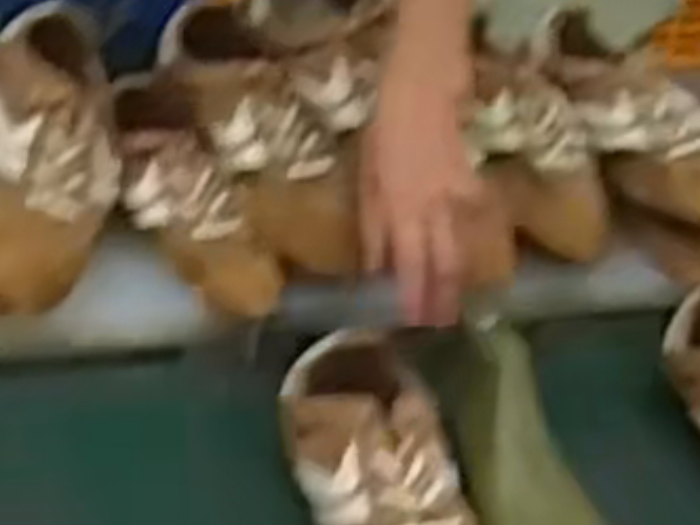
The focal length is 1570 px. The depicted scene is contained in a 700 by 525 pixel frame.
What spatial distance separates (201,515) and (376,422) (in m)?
0.124

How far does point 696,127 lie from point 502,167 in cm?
17.4

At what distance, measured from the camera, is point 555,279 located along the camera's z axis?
4.058 feet

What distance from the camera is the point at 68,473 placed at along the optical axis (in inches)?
38.90

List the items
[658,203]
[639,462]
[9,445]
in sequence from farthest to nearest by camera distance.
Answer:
1. [658,203]
2. [639,462]
3. [9,445]

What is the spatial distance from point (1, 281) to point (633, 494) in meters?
0.455

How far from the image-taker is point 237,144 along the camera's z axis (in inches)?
44.90

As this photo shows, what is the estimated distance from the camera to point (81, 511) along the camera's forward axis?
964 mm

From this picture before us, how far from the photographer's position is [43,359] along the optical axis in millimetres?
1080

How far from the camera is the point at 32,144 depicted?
1.115 m

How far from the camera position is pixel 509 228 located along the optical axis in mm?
1154

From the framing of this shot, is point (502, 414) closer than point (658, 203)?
Yes

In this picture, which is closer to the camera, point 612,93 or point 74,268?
point 74,268

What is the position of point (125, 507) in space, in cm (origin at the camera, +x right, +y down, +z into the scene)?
(-13.8, 15.0, 97.7)

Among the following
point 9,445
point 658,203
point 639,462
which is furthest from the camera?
point 658,203

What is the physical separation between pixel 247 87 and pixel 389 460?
34.2 cm

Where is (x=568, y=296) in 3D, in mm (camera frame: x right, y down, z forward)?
(174, 27, 1250)

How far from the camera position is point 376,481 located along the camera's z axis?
95.7cm

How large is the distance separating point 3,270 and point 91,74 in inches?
7.05

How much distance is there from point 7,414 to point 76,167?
7.48 inches

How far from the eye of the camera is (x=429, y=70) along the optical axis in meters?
1.034

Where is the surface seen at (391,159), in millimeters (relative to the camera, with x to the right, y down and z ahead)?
(26, -67, 1007)
